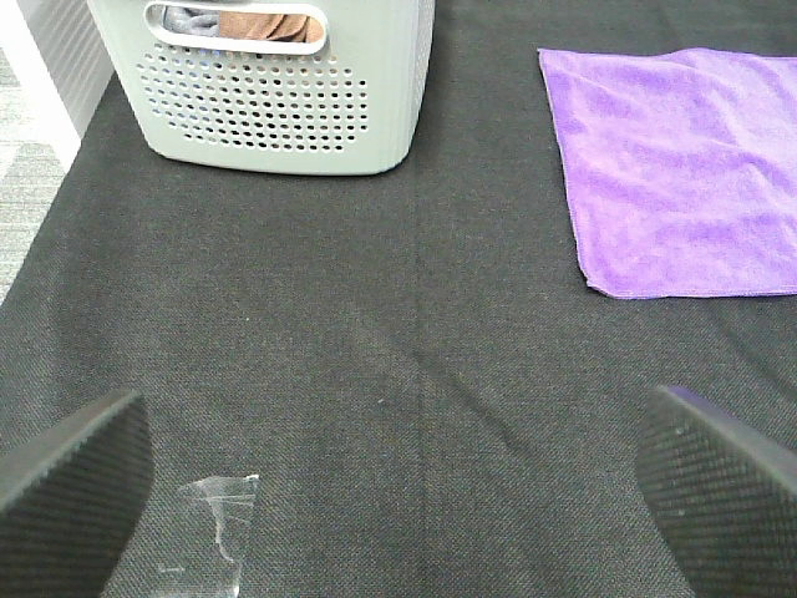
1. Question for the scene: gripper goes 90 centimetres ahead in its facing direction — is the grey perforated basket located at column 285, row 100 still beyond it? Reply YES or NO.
NO
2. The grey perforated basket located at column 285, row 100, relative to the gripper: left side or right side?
left
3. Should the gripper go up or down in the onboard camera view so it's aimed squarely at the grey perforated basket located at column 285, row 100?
up
